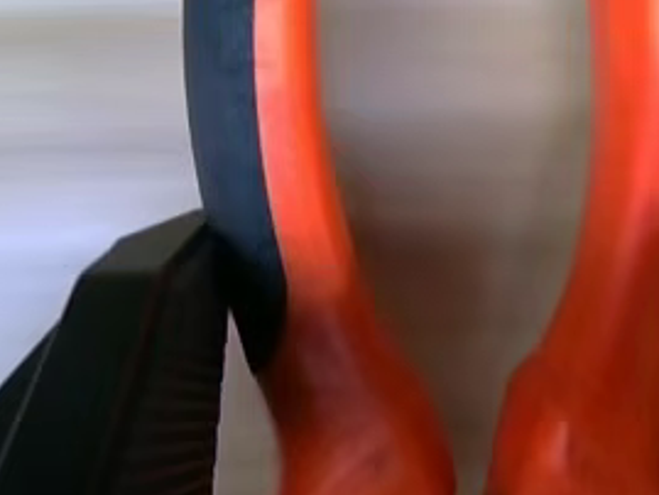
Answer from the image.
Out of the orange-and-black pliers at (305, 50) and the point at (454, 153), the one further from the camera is the point at (454, 153).
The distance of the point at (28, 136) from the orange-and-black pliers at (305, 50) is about 5.3 cm.
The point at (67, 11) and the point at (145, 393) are 6.9 cm apart.
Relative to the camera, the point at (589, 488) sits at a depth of 8.5 cm.
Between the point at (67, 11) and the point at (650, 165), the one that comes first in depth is the point at (650, 165).
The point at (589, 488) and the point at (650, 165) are 2.8 cm apart.
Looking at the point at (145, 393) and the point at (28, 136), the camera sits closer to the point at (145, 393).
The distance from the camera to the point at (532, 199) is 12.0 cm.
